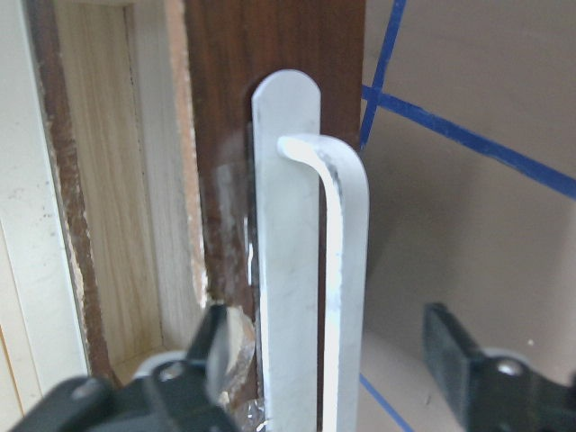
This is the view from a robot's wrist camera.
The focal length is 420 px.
Find the distance between the surface at (490,141) and the surface at (512,152). Reply in plain English.
It comes to 14 millimeters.
How far is the surface at (328,205) from me, looking through this camera? Reply in plain English.
Somewhere near 133 millimeters.
Distance of the surface at (328,205) relative to the surface at (370,139)? Reply in plain English.
They're about 197 millimeters apart.
